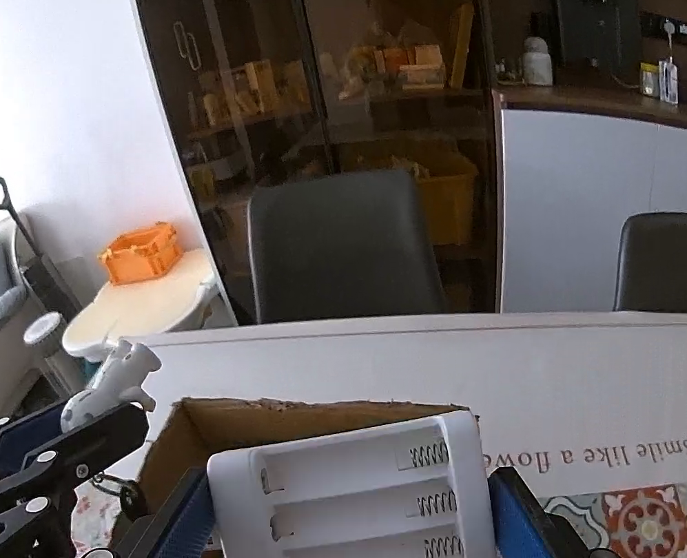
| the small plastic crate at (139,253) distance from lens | 56.7 inches. |
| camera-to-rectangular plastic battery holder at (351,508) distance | 3.9 inches. |
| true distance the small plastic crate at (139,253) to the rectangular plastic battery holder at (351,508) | 60.9 inches. |
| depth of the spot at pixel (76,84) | 52.8 inches. |
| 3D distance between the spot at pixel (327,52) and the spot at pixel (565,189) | 25.9 inches. |
